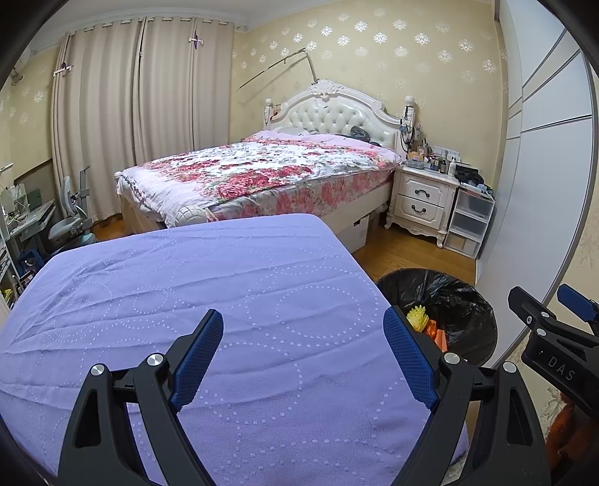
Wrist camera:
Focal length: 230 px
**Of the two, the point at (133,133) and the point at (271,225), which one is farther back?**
point at (133,133)

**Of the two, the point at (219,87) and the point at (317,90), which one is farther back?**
point at (219,87)

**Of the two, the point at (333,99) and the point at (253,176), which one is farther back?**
point at (333,99)

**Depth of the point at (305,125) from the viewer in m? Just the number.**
2.33

